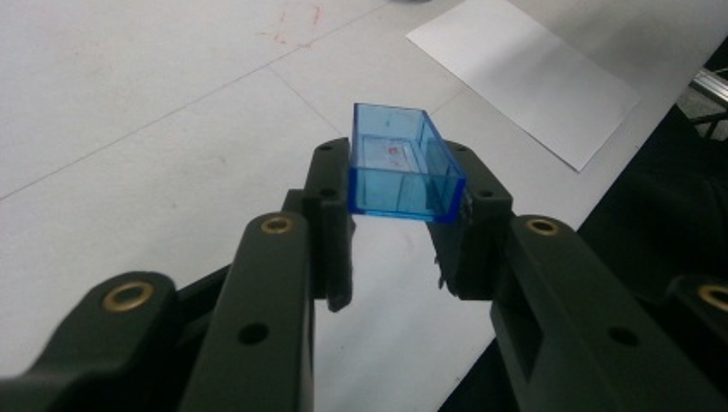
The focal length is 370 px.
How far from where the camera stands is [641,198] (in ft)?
0.753

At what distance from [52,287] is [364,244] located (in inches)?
5.31

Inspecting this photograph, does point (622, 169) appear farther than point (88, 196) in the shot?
Yes

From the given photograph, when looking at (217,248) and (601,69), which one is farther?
(601,69)

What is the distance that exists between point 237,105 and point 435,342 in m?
0.165

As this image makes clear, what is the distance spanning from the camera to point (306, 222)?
0.264 ft

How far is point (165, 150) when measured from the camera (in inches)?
7.59

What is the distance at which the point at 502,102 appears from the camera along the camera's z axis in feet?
0.812

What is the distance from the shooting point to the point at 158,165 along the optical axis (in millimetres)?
188

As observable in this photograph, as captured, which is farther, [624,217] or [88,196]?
[624,217]

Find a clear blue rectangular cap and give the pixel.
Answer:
(404, 165)

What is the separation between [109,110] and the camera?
0.198 meters

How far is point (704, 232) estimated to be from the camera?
220 millimetres

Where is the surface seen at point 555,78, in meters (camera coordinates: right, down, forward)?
(0.138, -0.093, 0.267)

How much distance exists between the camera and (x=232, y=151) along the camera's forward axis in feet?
0.650

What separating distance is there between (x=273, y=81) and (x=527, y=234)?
191mm

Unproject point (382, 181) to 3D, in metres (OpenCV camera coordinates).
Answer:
(0.004, -0.006, 0.089)

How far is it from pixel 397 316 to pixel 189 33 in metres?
0.212
